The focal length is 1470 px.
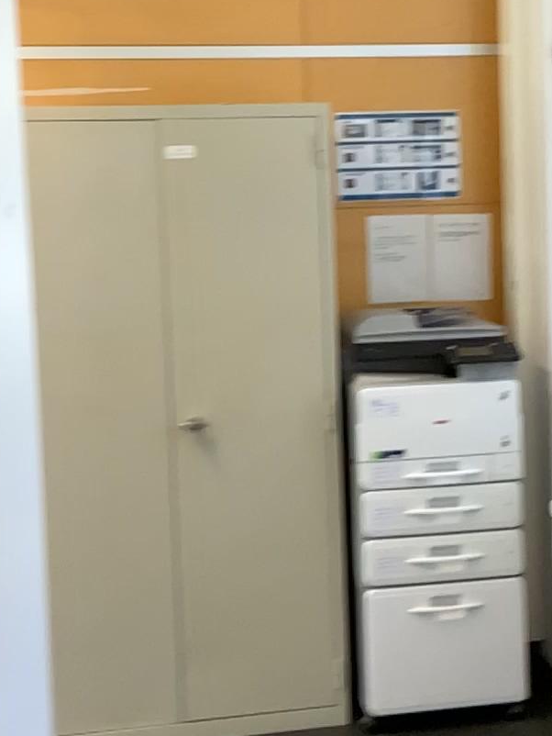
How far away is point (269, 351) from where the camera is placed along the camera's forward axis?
4407 millimetres

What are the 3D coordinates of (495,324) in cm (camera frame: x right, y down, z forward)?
(74, -15, 493)

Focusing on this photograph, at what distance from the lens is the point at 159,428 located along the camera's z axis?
4.40 meters

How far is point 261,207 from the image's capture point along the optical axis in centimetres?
435

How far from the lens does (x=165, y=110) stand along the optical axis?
4.45 metres

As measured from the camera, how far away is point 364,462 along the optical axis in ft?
14.2

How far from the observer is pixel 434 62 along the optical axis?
4.86 m

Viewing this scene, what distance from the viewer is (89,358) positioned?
4357mm

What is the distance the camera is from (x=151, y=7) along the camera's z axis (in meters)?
4.74

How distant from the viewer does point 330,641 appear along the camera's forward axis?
14.9 feet
